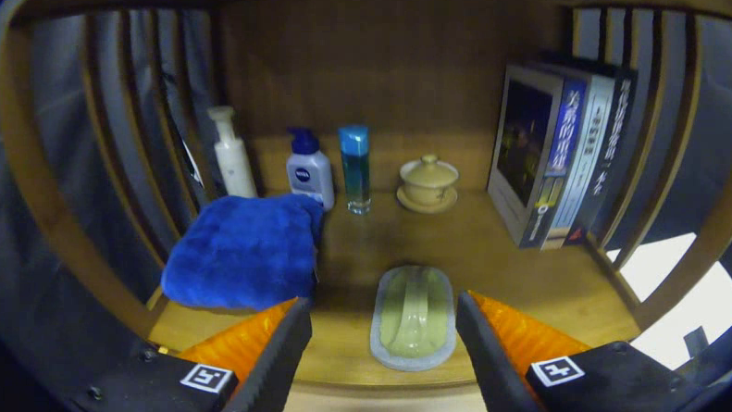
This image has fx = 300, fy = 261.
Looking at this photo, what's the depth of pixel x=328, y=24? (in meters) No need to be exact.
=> 0.36
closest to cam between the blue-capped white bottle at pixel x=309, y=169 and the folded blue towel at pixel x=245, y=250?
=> folded blue towel
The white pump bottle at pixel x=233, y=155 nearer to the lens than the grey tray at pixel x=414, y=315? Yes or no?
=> no
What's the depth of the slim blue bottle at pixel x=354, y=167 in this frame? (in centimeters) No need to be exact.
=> 42
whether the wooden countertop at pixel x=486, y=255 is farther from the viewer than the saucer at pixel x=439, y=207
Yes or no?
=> no
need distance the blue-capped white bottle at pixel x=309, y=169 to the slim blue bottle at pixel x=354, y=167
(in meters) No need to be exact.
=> 0.07
